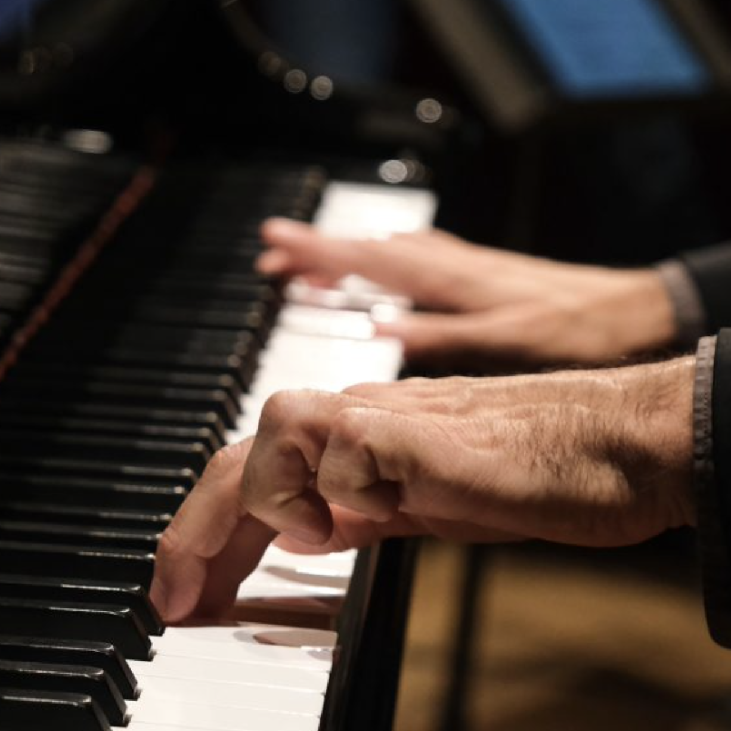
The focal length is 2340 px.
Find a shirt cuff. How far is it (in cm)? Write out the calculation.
Position in the image: (710, 508)
Opposite edges: (699, 341), (723, 644)
Size in pixels = sqrt((723 - 699)^2 + (644 - 341)^2) = 304 px
Physical size ≈ 9.0 cm
Distance = focal length * physical size / size in pixels = 2340 * 9.0 / 304 = 69.3 cm
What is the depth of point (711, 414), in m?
0.694
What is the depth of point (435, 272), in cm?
97.6
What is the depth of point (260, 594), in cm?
72.7
